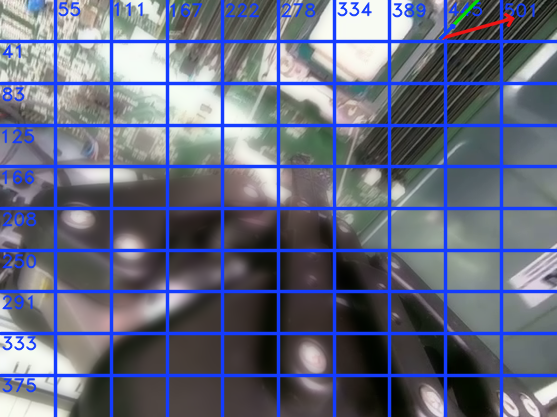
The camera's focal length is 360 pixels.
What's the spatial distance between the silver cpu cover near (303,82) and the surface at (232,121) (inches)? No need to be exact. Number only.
2

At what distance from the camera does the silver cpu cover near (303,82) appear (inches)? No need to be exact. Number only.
8

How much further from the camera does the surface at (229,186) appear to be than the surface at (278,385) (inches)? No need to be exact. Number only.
2

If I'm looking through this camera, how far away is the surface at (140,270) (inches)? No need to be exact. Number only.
3

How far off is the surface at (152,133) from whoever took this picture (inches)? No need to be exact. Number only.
9

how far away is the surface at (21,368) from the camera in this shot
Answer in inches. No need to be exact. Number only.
8

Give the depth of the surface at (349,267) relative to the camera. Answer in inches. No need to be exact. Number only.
4

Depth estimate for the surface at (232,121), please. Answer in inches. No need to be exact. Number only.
9

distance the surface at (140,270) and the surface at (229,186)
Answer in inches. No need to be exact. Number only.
2

